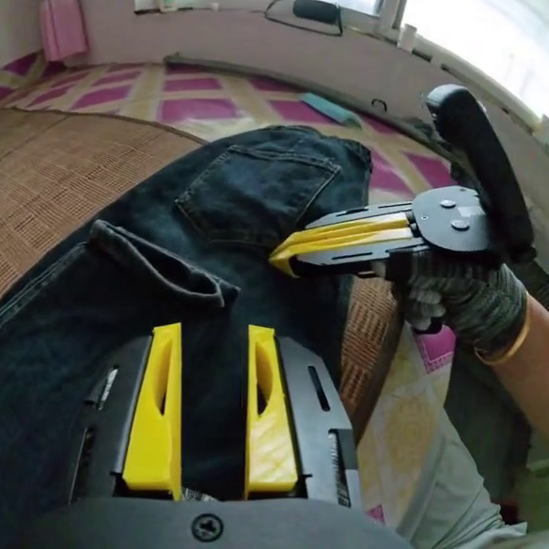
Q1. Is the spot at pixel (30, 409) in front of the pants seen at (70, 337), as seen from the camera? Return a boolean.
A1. true

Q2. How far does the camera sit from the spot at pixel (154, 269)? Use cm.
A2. About 20.6cm from the camera.

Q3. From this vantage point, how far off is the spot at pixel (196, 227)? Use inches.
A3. 10.1in, roughly.

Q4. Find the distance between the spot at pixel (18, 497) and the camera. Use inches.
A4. Somewhere near 2.9in.

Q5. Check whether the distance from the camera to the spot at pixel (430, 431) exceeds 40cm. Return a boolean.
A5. false

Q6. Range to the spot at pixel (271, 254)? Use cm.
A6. Its depth is about 24.9cm.

